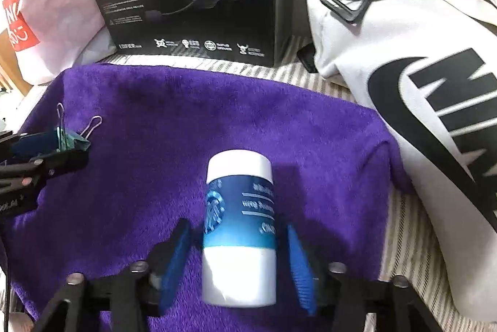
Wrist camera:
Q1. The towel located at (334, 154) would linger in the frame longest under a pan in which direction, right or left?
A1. Right.

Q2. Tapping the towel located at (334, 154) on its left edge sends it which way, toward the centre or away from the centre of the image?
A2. Away from the centre.

